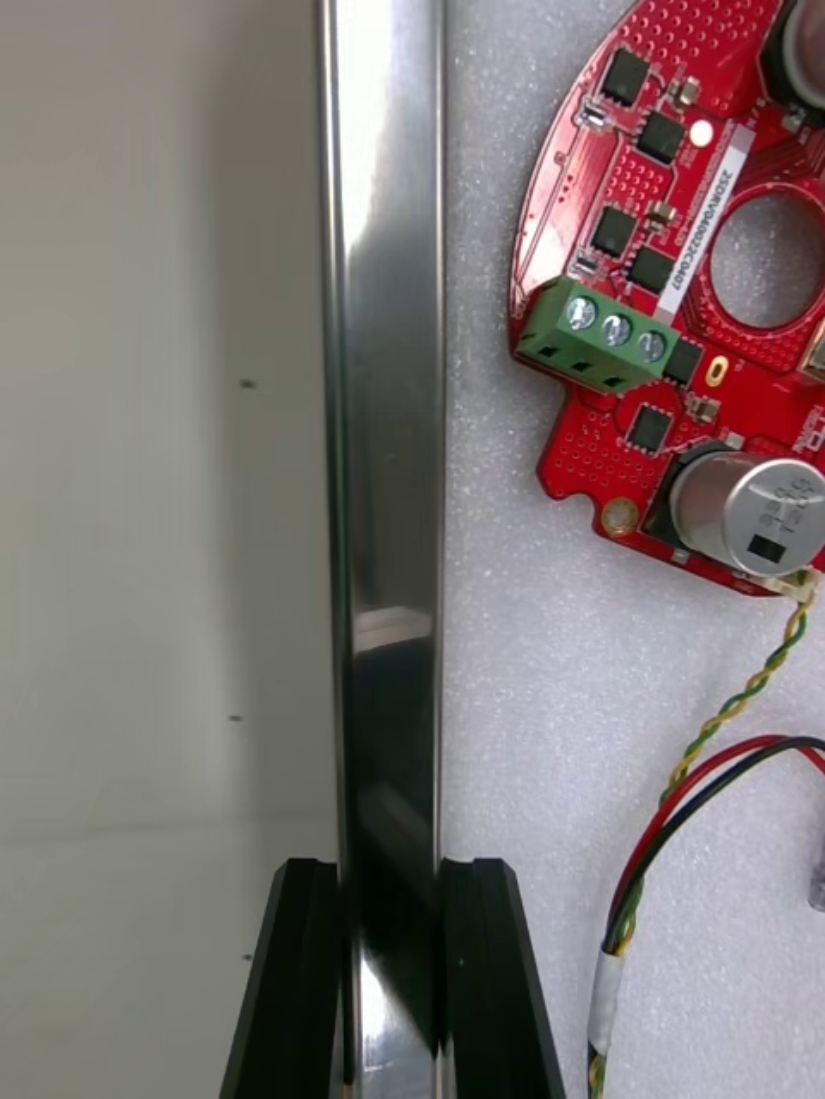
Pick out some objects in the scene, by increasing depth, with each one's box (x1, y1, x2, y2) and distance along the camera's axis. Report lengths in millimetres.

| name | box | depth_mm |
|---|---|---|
| red circuit board | [509, 0, 825, 596] | 141 |
| yellow green twisted wire | [588, 589, 816, 1099] | 161 |

